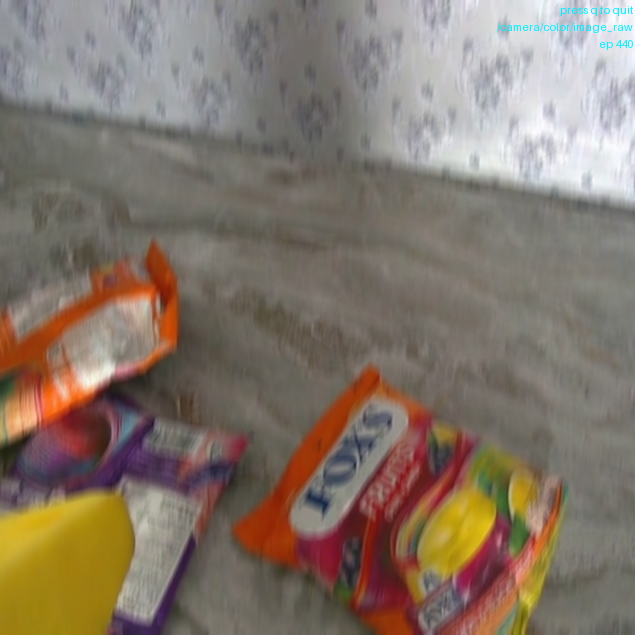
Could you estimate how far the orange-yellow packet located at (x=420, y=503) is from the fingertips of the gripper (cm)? 20.4
